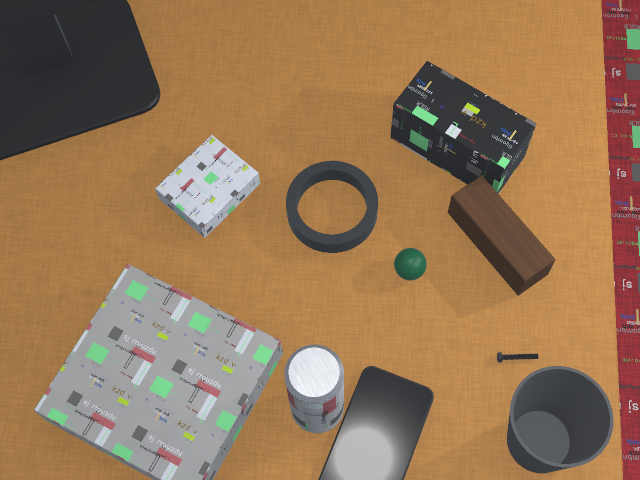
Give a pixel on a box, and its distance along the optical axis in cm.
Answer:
(161, 380), 96.7 cm

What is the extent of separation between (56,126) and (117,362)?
1.000 ft

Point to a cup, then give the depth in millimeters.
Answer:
[558,420], 987 millimeters

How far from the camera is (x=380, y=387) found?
999mm

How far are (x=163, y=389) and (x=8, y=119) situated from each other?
1.254ft

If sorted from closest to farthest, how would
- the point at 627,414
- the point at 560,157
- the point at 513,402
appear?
the point at 513,402 → the point at 560,157 → the point at 627,414

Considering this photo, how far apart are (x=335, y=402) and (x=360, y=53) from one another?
45.1cm

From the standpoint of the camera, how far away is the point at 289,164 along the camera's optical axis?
110.9 cm

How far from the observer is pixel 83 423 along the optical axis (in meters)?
0.95

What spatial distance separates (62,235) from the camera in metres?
1.08

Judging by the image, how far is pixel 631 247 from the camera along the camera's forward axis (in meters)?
2.06

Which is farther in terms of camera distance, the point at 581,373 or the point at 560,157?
the point at 560,157

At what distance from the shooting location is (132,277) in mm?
1009

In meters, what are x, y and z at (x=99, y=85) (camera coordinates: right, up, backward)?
(-0.253, 0.177, -1.142)

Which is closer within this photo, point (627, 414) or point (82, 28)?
point (82, 28)

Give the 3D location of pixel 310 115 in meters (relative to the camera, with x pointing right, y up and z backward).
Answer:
(-0.011, 0.141, -1.133)

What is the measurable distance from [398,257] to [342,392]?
18.4 centimetres

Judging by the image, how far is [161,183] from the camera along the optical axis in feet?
3.52

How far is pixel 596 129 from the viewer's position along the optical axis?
3.670 feet
